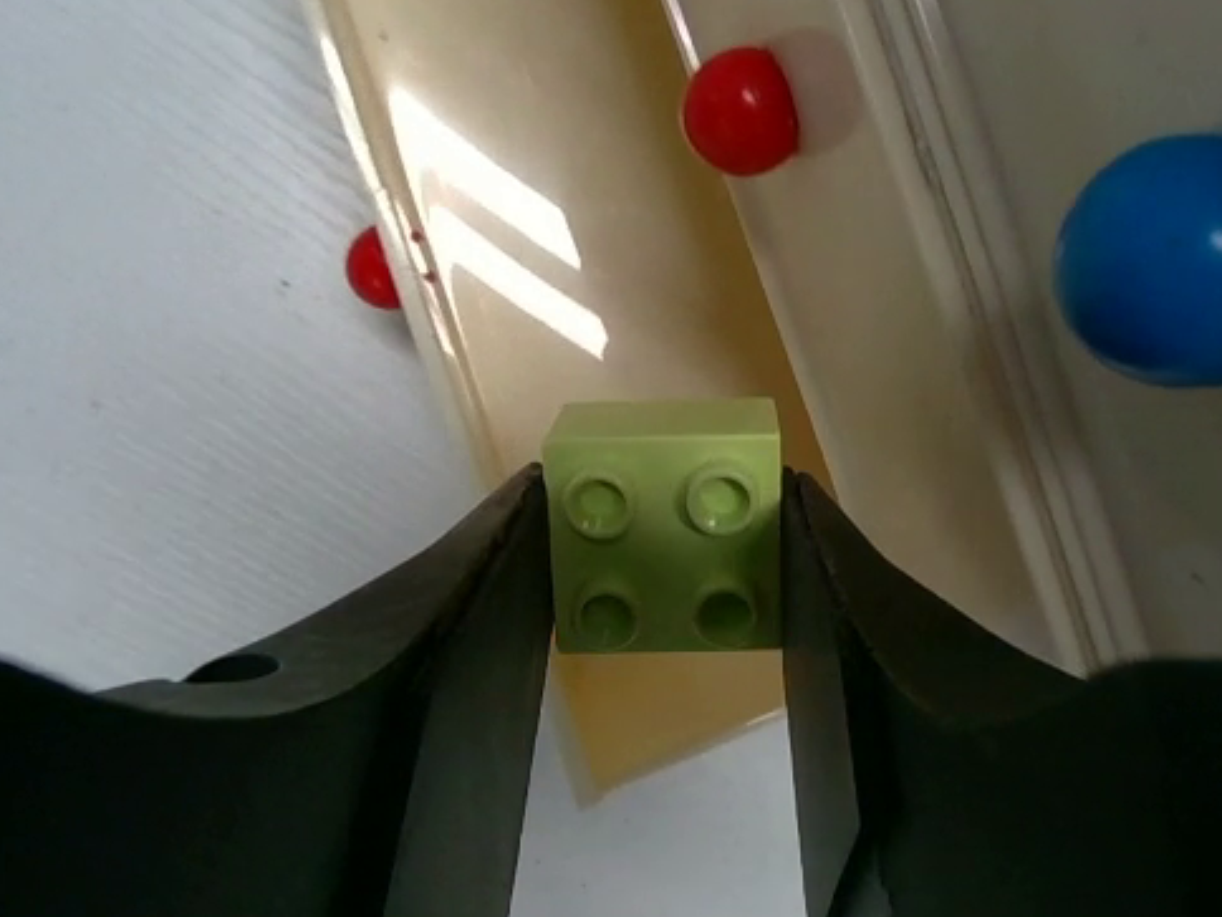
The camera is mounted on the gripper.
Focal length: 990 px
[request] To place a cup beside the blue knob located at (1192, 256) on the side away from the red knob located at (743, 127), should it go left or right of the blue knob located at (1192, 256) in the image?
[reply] Right
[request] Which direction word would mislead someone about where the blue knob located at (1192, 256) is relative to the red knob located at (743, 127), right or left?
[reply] Left
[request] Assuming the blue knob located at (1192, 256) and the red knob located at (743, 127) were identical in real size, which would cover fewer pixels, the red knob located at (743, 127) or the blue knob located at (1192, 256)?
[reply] The red knob
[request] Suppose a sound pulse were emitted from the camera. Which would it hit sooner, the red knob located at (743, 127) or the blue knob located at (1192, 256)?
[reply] The blue knob
